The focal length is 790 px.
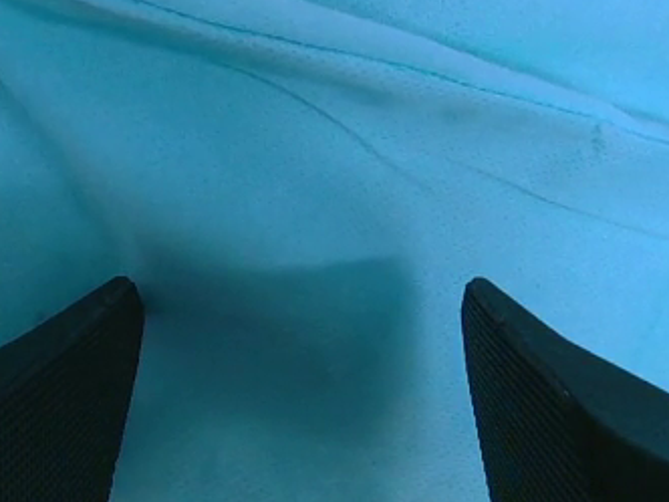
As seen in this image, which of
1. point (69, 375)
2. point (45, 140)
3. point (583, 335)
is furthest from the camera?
point (583, 335)

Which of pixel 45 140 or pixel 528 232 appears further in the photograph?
pixel 528 232

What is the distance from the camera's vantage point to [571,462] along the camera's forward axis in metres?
0.084

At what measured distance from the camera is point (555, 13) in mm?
169

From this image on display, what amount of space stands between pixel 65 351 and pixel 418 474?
0.320ft

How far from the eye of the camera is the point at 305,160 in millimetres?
157

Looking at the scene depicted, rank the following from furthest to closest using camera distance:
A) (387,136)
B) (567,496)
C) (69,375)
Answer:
(387,136)
(69,375)
(567,496)

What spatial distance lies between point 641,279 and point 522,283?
0.033 meters

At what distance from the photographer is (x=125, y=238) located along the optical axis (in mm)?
149

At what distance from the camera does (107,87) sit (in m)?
0.142

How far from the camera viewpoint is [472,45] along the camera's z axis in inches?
6.48

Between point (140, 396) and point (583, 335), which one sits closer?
point (140, 396)

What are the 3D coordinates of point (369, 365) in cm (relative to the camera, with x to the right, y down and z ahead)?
(0.7, 2.4, 17.1)

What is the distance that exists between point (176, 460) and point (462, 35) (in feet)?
0.346

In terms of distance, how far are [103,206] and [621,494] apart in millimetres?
106

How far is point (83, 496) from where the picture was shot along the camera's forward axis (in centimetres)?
11.8

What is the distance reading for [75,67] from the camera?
140mm

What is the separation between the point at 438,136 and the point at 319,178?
0.090 feet

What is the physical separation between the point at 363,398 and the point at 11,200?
0.082m

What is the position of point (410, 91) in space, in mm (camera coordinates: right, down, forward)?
(15, -33, 160)

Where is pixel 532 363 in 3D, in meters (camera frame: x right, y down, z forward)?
(0.025, 0.014, 0.100)

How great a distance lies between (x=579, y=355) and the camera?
0.343 feet
